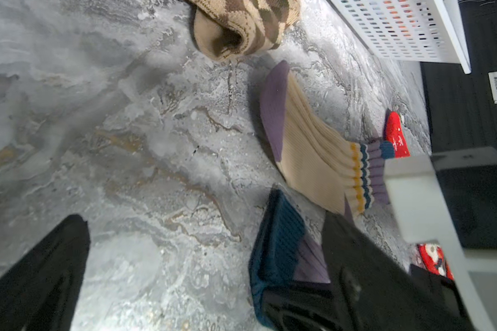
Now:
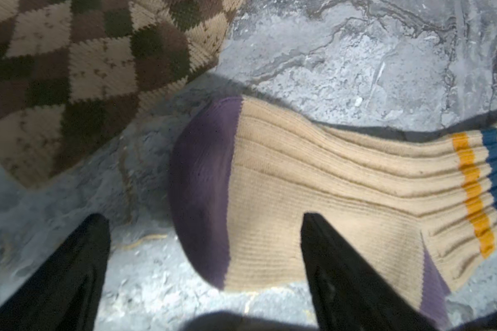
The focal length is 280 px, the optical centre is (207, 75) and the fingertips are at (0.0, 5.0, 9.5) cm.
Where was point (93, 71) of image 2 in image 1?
[251, 15]
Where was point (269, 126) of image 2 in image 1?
[293, 92]
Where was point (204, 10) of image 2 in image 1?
[282, 16]
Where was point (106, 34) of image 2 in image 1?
[252, 2]
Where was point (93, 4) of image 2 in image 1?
out of view
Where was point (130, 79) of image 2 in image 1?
[262, 28]
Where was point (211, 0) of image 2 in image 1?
[285, 13]
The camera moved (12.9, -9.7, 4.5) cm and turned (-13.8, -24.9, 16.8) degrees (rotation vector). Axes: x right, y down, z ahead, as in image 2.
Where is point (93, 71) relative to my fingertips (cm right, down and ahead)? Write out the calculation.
Match in image 1: (251, 15)
Lens distortion: small
Corrected for the turn = (251, 15) rotated by (13.8, 24.9, -16.8) degrees = (367, -115)
Shift in x = 367 − 93 = 274 px
Pixels from centre = 367 − 207 = 160 px
Depth = (focal length × move right − pixels from centre × move ahead) ÷ shift = (280 × 12.9 − 160 × 4.5) ÷ 274 = (3612 − 720) ÷ 274 = 2892 ÷ 274 = 10.6 cm
Right of the camera = (x − centre x) × depth ÷ focal length = (93 − 207) × 10.6 ÷ 280 = -4.3 cm
Down from the camera = (y − centre y) × depth ÷ focal length = (71 − 75) × 10.6 ÷ 280 = -0.2 cm
Offset = (right, down, depth) − fingertips = (-4.3, -0.2, 10.6) − (0.0, 5.0, 9.5) = (-4.3, -5.2, 1.1) cm
Between the fingers? no
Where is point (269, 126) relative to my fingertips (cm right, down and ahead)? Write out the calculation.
Match in image 1: (293, 92)
Lens distortion: small
Corrected for the turn = (293, 92) rotated by (13.8, 24.9, -16.8) degrees = (453, -38)
Shift in x = 453 − 269 = 184 px
Pixels from centre = 453 − 207 = 246 px
Depth = (focal length × move right − pixels from centre × move ahead) ÷ shift = (280 × 12.9 − 246 × 4.5) ÷ 184 = (3612 − 1107) ÷ 184 = 2505 ÷ 184 = 13.6 cm
Right of the camera = (x − centre x) × depth ÷ focal length = (269 − 207) × 13.6 ÷ 280 = 3.0 cm
Down from the camera = (y − centre y) × depth ÷ focal length = (126 − 75) × 13.6 ÷ 280 = 2.5 cm
Offset = (right, down, depth) − fingertips = (3.0, 2.5, 13.6) − (0.0, 5.0, 9.5) = (3.0, -2.5, 4.1) cm
Between the fingers? no
